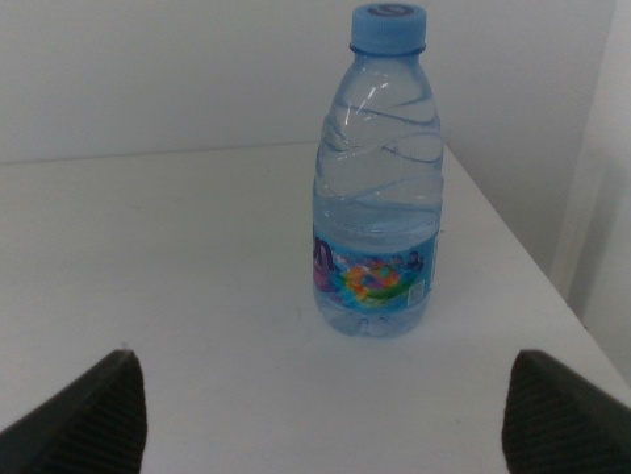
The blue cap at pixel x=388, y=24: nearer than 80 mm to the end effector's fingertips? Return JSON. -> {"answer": false}
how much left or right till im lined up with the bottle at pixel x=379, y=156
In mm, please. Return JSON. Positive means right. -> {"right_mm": 31}
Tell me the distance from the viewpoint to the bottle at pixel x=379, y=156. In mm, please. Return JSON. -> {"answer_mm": 261}
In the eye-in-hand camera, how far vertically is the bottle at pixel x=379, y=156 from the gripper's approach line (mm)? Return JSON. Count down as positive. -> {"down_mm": -13}
